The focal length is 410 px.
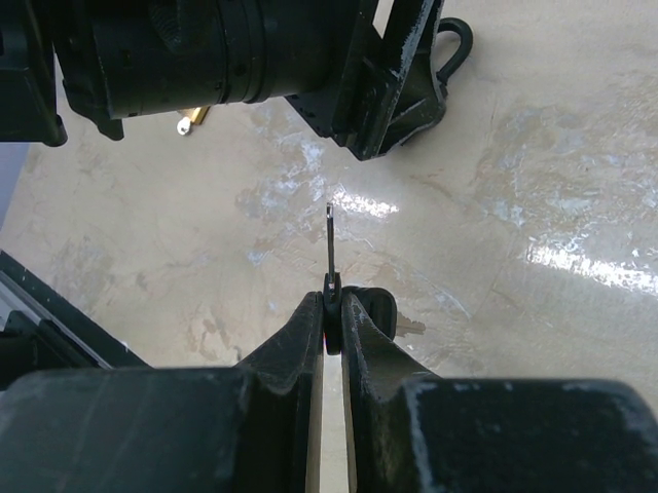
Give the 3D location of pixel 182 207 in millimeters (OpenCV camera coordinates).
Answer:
(-159, -46, 416)

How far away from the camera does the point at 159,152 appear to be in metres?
0.453

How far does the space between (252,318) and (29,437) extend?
0.318 meters

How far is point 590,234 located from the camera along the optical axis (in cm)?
22.5

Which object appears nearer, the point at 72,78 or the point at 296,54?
the point at 72,78

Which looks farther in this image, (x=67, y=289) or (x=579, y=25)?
(x=67, y=289)

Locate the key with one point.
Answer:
[330, 257]

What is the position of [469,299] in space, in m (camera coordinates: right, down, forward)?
(0.083, 0.029, 0.253)

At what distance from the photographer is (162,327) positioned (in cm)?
40.0

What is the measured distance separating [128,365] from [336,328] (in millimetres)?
376

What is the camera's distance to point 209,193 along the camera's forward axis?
1.306 ft

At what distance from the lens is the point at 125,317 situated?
43.5 cm

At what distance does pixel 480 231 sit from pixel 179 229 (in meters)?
0.297

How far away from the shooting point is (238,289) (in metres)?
0.357

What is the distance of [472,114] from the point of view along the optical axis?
27.2cm

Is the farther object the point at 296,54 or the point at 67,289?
the point at 67,289

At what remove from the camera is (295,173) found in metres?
0.345

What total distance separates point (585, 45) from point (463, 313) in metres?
0.180
